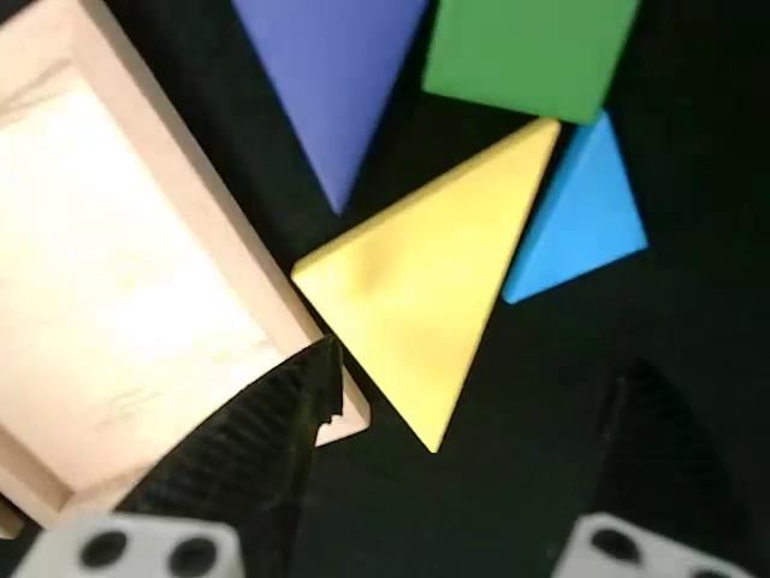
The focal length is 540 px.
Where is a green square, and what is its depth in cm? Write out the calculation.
Position in the image: (535, 57)
Endpoints: (436, 27), (617, 63)
Apparent size = √((617 - 436)² + (63 - 27)²) = 185 px
Physical size ≈ 3.6 cm
Distance = focal length · physical size / apparent size = 540 · 3.6 / 185 = 10.5 cm
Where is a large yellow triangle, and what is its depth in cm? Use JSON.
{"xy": [404, 288], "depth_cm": 13.1}
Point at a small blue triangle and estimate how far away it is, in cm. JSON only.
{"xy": [586, 225], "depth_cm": 12.3}
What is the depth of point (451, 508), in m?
0.185
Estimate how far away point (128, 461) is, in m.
0.172
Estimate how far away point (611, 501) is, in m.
0.080
